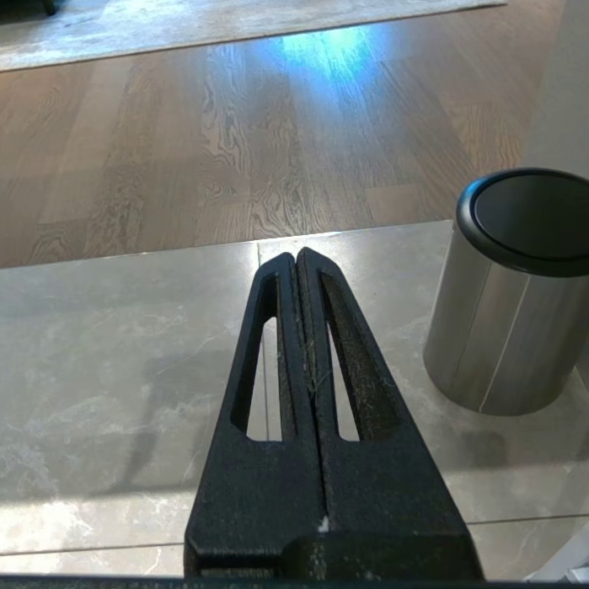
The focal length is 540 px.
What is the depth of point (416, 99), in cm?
142.2
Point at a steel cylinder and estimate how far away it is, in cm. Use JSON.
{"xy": [526, 289], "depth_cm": 63.9}
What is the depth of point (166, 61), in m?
1.70
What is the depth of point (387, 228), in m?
1.11
